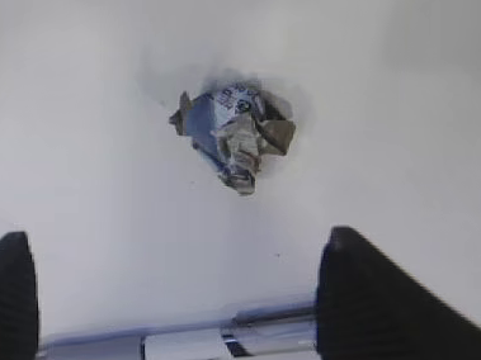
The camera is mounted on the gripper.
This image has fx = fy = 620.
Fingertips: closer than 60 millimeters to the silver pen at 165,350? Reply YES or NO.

NO.

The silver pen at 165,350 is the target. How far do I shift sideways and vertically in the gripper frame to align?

2 millimeters left and 107 millimeters down.

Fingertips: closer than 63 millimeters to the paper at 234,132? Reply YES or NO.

NO.

